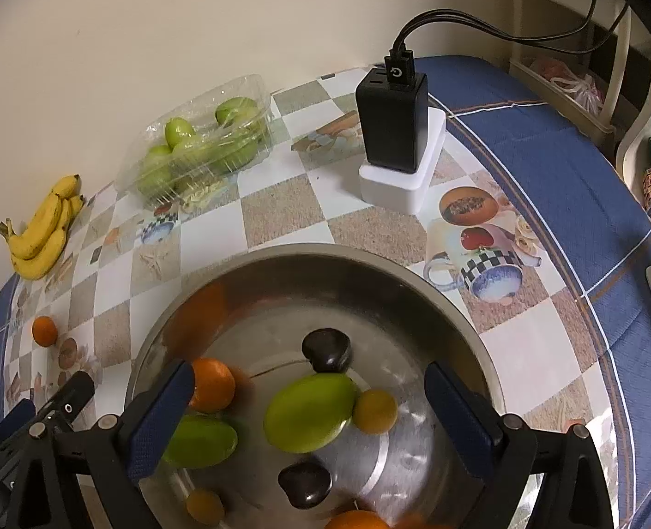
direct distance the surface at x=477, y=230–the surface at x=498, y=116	7 inches
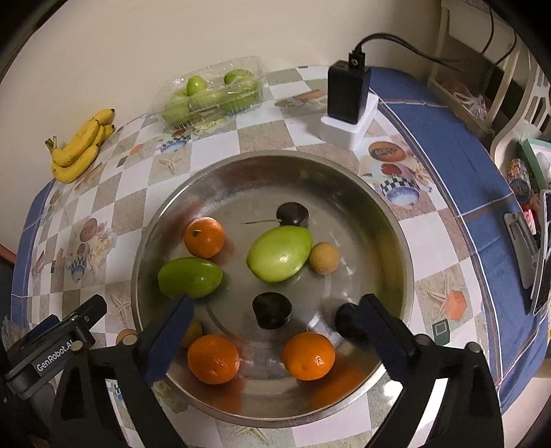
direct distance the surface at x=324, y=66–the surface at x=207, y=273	18 inches
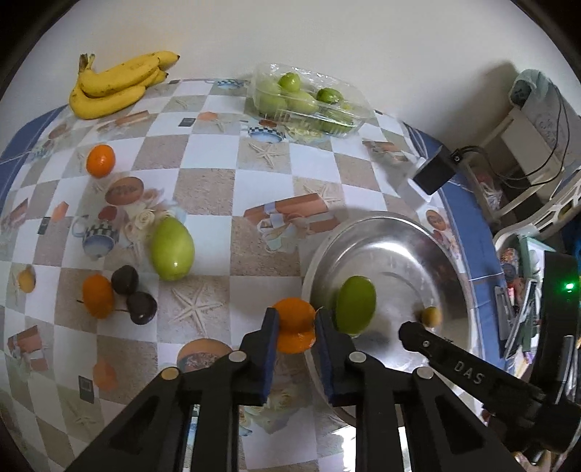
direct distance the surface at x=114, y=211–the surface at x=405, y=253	14 inches
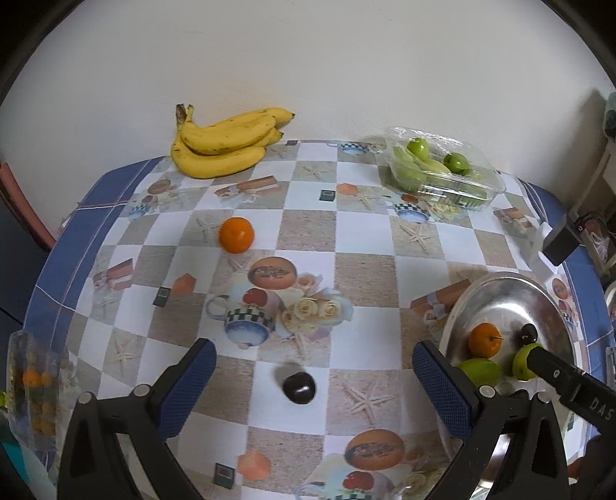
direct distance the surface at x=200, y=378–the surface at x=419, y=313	8 inches
